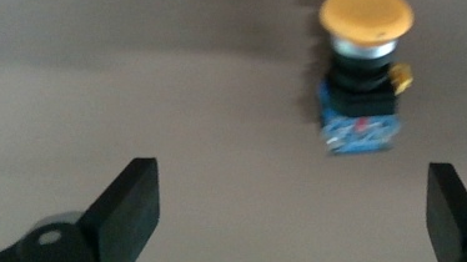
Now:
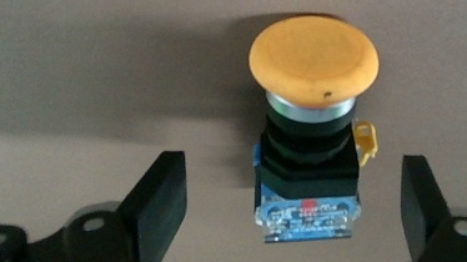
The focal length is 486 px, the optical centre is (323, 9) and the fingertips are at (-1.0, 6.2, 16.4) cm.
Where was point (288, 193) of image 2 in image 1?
[348, 113]
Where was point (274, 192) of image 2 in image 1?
[337, 113]
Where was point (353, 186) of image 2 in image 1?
[395, 107]
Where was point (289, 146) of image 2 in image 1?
[348, 76]
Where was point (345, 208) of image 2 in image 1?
[388, 125]
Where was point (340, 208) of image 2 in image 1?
[384, 125]
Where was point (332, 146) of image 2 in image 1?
[379, 77]
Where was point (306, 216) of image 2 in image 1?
[360, 132]
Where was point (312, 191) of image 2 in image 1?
[365, 111]
